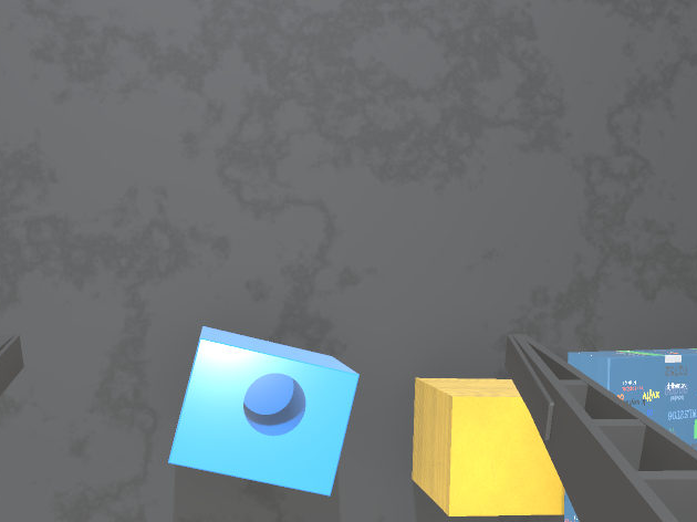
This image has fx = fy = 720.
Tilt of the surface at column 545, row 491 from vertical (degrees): 90
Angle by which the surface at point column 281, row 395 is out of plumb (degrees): 90
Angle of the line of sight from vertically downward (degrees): 11
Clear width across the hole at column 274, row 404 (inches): 1
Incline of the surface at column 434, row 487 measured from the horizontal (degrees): 90
